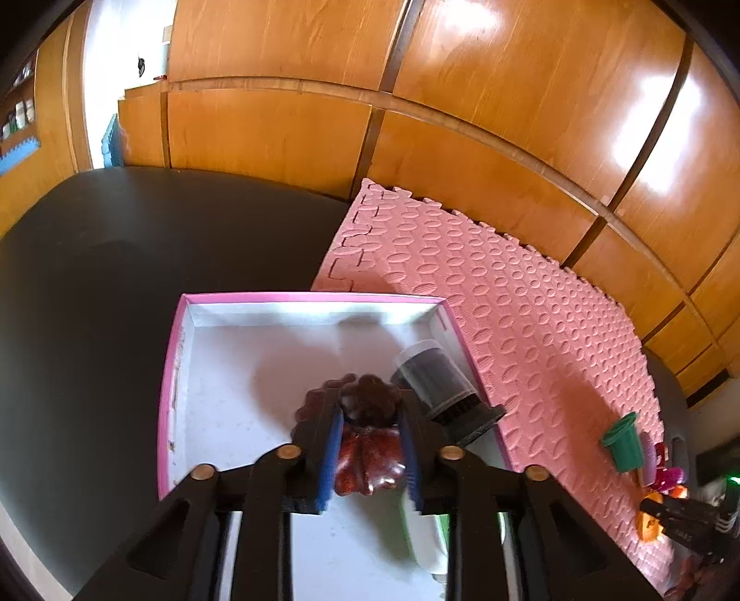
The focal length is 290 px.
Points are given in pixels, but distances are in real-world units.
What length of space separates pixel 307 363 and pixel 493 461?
0.447 ft

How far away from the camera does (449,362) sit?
0.16 m

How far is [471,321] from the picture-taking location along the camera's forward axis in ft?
0.83

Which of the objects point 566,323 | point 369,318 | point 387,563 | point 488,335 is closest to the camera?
point 387,563

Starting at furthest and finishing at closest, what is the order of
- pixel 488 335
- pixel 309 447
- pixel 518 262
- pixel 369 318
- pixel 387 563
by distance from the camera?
1. pixel 518 262
2. pixel 488 335
3. pixel 369 318
4. pixel 387 563
5. pixel 309 447

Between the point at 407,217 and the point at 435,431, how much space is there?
0.30m

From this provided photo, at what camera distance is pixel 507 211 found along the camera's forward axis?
36.8 centimetres

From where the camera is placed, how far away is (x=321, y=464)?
7.2 centimetres

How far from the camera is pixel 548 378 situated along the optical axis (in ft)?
0.79

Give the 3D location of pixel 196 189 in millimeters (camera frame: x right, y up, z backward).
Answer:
(-259, 201, -338)

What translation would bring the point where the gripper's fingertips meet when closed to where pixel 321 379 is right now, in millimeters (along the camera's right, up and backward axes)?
(-29, -1, -44)

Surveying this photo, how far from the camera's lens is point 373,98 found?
28.5 centimetres

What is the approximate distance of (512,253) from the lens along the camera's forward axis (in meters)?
0.36

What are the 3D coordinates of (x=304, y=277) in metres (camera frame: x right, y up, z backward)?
(-0.061, 0.043, -0.268)

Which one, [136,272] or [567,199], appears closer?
[136,272]

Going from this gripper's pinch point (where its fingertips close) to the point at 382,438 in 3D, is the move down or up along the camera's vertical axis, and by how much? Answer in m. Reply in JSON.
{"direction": "down", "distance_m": 0.019}

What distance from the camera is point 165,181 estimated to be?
0.34 metres

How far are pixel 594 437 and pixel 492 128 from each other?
15.24 inches

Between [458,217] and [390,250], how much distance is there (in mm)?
158

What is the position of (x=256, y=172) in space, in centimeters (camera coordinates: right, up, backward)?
(-18.1, 24.4, -39.0)

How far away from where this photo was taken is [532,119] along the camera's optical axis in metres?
0.25

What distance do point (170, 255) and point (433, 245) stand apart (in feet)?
0.97

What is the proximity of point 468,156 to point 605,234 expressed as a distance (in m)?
0.27

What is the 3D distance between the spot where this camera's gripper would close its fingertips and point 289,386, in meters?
0.06

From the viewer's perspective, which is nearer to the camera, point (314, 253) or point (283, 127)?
point (314, 253)

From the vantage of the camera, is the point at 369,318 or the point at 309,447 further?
the point at 369,318

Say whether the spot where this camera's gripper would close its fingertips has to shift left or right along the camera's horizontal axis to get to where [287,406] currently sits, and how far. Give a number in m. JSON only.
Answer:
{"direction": "left", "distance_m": 0.047}
